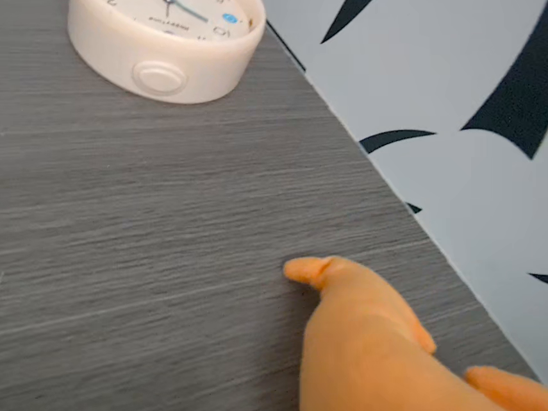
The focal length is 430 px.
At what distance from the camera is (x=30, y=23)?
0.249 m

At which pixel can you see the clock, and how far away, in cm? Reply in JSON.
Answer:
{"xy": [166, 4], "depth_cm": 26.0}

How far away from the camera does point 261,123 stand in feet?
0.925

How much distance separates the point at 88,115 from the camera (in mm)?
220

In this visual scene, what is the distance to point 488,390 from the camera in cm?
17.4

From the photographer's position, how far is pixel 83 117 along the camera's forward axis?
217 millimetres

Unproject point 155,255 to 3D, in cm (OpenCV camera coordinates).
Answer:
(-5.2, 2.1, 18.3)

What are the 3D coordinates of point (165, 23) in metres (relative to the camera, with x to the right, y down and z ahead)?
(-0.064, -0.100, 0.247)

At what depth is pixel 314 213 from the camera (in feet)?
0.821

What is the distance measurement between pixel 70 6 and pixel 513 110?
270mm

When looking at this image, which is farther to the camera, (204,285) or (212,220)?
(212,220)

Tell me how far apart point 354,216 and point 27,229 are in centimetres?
17.6

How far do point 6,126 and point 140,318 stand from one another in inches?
4.56

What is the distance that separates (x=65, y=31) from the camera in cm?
25.9

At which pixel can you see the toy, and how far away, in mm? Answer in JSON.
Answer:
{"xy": [414, 408], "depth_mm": 126}

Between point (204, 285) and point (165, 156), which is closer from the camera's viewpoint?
point (204, 285)

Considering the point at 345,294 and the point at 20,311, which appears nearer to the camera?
the point at 20,311

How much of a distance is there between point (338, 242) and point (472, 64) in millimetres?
153

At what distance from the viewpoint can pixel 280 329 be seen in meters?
0.190
